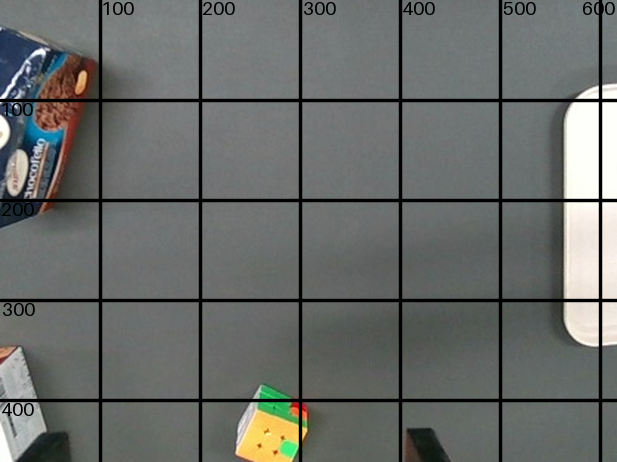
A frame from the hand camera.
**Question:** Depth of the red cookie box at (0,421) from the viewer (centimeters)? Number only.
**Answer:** 52.5

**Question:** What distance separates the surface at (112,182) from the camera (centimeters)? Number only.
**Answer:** 56.1

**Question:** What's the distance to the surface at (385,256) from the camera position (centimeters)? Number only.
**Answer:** 59.2

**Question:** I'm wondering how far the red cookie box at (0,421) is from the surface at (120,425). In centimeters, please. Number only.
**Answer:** 13.0

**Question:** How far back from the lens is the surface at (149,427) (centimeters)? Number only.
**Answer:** 61.8

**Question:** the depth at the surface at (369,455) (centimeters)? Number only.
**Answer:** 63.8

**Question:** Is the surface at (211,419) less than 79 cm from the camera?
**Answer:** yep

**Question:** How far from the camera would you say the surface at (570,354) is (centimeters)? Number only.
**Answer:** 62.5

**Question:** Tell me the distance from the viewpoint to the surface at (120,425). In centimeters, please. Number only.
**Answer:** 61.6

